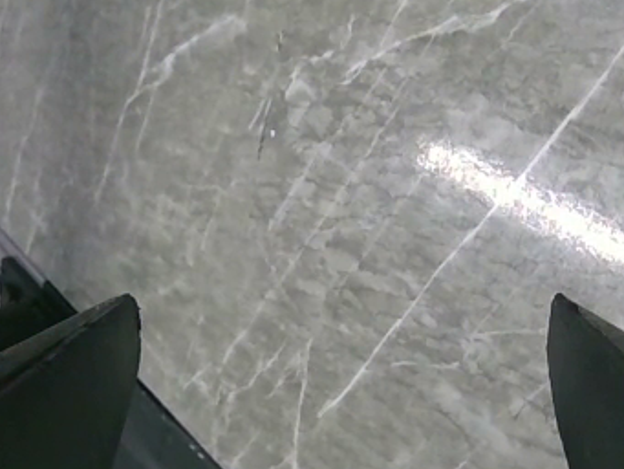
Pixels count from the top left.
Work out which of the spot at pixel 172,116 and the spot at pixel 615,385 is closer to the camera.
The spot at pixel 615,385.
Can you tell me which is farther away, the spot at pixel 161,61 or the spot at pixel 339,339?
The spot at pixel 161,61.
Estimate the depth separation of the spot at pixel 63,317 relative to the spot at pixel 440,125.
Approximately 0.352 metres.
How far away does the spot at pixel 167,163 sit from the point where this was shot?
Approximately 0.531 metres.
